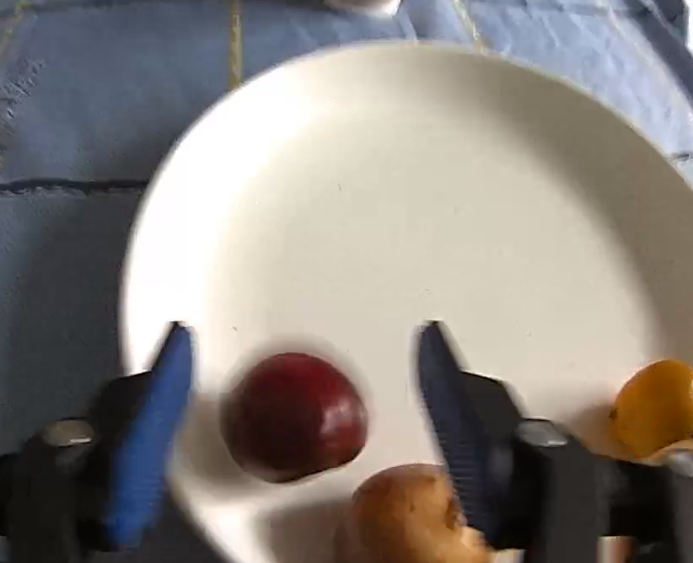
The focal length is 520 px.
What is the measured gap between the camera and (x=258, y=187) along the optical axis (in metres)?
0.20

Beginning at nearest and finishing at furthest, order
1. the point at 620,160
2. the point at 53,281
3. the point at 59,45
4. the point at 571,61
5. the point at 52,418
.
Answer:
the point at 52,418 < the point at 53,281 < the point at 620,160 < the point at 59,45 < the point at 571,61

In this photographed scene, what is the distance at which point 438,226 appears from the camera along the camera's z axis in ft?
0.71

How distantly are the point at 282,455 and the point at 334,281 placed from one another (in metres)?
0.09

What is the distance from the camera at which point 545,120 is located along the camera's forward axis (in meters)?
0.24

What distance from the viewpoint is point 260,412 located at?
11.9cm

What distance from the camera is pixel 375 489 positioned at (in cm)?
13.1

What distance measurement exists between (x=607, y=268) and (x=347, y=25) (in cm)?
20.7

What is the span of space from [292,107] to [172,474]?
15.1 centimetres

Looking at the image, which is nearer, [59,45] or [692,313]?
[692,313]

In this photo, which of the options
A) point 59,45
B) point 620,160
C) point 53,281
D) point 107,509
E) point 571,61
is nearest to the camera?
point 107,509

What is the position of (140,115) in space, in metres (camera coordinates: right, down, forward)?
(-0.102, -0.080, 0.232)

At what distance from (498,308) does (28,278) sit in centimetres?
19.0

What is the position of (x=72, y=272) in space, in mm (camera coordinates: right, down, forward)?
(-109, -1, 186)

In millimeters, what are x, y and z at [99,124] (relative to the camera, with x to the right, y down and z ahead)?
(-121, -75, 225)

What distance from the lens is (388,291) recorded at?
0.20 meters

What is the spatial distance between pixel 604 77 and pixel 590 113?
0.355 ft

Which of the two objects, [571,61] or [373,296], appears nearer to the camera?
[373,296]

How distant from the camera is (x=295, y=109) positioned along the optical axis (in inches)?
8.22

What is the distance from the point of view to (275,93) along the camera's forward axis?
203 mm

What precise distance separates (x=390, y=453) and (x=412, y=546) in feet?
0.17

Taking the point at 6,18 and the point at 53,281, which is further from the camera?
the point at 6,18

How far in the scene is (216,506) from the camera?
12.7cm
